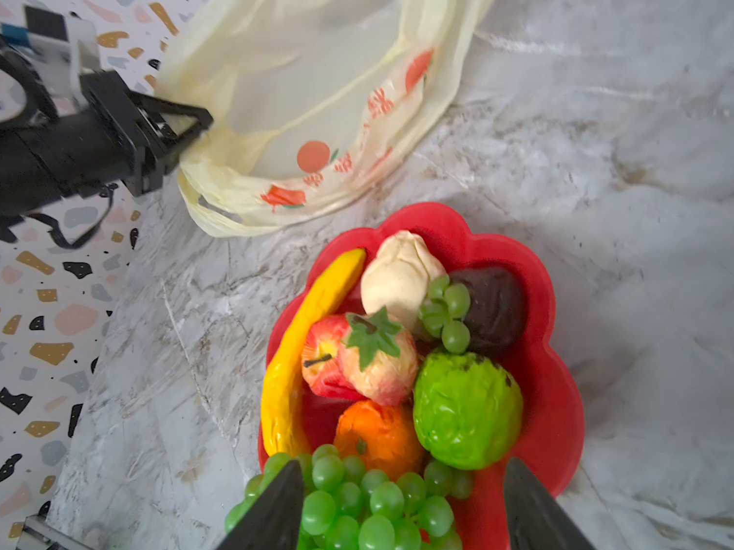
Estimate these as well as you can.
- Sideways move to line up with the red flower-shaped plate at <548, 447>, please.
- 79 mm right
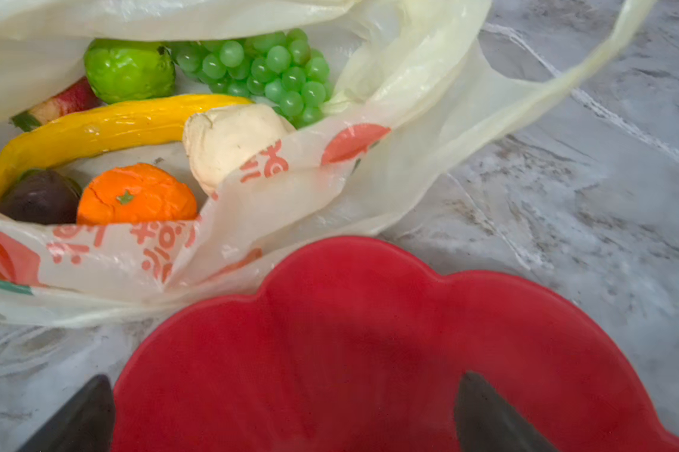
- Sideways move to line up with the green fruit at <129, 70>, please.
- 121 mm left
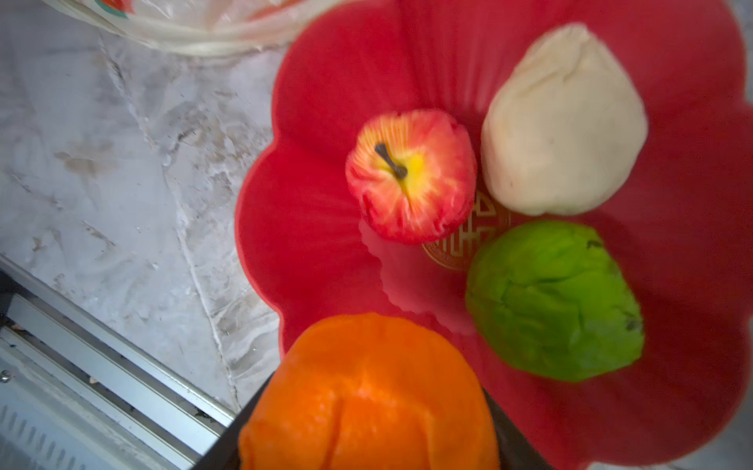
- Sideways move to line up with the red apple, please.
- 17 mm right
